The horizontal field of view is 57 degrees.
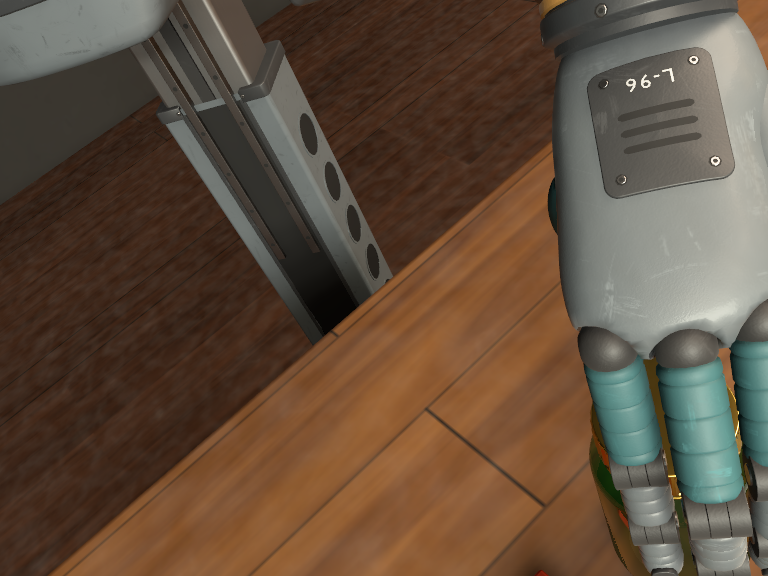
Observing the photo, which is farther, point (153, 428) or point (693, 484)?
point (153, 428)

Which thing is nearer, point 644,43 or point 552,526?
point 644,43

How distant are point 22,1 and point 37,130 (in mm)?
2602

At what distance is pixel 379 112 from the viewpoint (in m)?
2.340

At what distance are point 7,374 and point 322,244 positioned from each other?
1554 mm

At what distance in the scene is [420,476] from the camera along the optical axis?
499mm

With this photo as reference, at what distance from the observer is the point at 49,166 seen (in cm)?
292.9

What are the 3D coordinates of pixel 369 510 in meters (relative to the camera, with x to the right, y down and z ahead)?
(-0.010, 0.154, 0.495)

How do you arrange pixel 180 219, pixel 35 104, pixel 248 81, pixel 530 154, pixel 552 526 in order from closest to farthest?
pixel 552 526, pixel 248 81, pixel 530 154, pixel 180 219, pixel 35 104

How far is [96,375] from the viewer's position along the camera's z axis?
1921mm

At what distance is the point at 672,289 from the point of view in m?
0.191

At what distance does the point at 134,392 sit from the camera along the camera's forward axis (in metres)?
1.821

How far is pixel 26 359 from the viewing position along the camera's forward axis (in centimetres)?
208.4

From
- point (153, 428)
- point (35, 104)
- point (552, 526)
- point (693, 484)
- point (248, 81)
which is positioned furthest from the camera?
point (35, 104)

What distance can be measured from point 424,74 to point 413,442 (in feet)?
6.778

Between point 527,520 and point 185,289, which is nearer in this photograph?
point 527,520

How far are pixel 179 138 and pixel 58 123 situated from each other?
2.375 meters

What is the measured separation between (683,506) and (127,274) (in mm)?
2188

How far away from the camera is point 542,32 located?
8.82 inches

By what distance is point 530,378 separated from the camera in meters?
0.522

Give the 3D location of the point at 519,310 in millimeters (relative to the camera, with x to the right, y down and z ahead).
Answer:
(108, 18, 570)

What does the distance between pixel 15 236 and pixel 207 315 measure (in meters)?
1.168

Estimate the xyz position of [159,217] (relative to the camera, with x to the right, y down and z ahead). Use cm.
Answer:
(-74.8, -23.5, 237.2)
